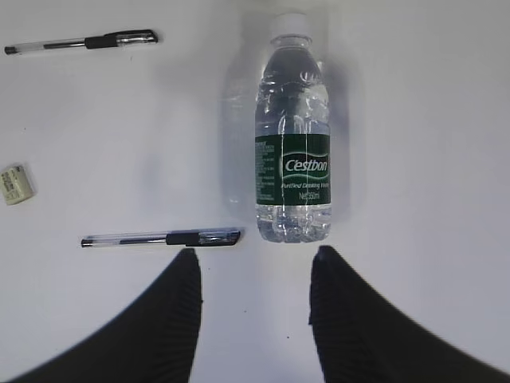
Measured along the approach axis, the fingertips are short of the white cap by 9 inches.
